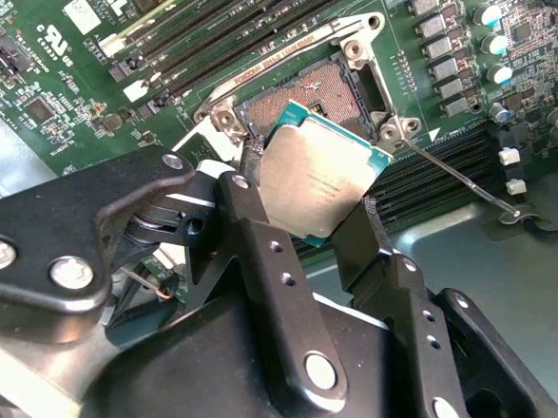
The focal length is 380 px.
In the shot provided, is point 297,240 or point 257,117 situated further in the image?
point 297,240

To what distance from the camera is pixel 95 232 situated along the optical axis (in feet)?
0.23

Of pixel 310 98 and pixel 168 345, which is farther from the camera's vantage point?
pixel 310 98

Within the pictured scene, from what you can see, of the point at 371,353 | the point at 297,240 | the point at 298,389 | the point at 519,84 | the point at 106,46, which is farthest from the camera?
the point at 297,240

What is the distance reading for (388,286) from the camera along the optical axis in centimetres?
11.2

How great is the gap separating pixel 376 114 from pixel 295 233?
0.08 m

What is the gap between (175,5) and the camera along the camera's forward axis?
0.532 feet

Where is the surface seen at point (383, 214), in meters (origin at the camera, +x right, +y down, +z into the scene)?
(0.063, 0.003, 0.226)

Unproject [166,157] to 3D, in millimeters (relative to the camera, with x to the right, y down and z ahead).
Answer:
(-31, -14, 105)

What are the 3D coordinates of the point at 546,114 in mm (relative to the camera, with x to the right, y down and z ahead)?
(138, -49, 193)

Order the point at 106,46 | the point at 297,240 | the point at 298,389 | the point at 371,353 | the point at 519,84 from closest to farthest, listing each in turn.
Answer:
the point at 298,389 < the point at 371,353 < the point at 106,46 < the point at 519,84 < the point at 297,240

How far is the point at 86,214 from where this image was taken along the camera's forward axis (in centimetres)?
7.2

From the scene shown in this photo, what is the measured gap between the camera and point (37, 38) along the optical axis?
0.576ft

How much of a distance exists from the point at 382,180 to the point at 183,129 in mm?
112

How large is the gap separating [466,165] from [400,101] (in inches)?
2.13

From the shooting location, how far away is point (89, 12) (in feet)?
0.56

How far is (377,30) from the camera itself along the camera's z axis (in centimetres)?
17.0

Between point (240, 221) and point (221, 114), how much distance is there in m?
0.11

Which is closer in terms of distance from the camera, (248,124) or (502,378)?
(502,378)

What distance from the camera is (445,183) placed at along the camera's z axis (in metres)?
0.21

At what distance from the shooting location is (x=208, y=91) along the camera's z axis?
0.616 feet

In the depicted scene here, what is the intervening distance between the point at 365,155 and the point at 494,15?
3.52 inches
